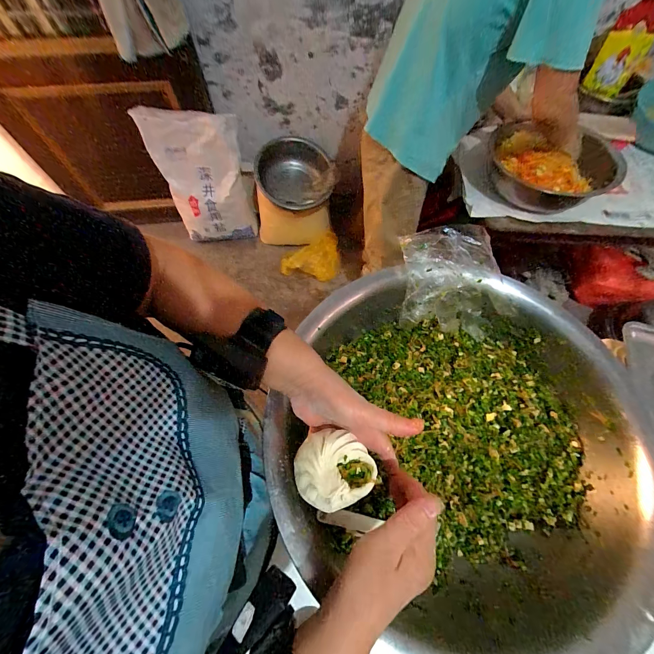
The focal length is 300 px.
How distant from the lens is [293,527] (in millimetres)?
310

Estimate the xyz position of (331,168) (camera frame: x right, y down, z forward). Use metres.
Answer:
(0.019, -0.636, 1.197)

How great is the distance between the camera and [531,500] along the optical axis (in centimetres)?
40.8

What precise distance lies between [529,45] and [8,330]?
915 mm

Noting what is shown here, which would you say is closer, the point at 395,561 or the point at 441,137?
the point at 395,561

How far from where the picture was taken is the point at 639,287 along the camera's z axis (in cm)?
119.2

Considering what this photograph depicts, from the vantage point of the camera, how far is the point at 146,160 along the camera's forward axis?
128.3cm

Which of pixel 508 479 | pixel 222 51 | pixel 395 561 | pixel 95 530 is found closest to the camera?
pixel 95 530

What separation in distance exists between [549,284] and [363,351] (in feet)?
3.358

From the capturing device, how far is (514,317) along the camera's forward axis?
443mm

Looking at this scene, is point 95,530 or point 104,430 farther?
point 104,430

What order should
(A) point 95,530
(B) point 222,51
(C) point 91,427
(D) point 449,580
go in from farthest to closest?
(B) point 222,51
(D) point 449,580
(C) point 91,427
(A) point 95,530

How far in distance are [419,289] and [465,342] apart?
119 mm

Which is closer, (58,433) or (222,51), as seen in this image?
(58,433)

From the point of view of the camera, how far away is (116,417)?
19.1 cm

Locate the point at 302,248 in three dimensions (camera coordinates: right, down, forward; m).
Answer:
(-0.120, -0.386, 1.466)

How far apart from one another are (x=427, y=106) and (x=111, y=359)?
2.857ft

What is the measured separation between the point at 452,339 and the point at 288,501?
13.26 inches

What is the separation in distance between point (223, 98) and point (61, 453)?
4.817 feet

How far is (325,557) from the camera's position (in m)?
0.341

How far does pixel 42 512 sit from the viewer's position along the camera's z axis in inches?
5.15

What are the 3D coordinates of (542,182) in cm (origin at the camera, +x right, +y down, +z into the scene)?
(55.0, -36.9, 76.3)

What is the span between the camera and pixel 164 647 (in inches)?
6.95
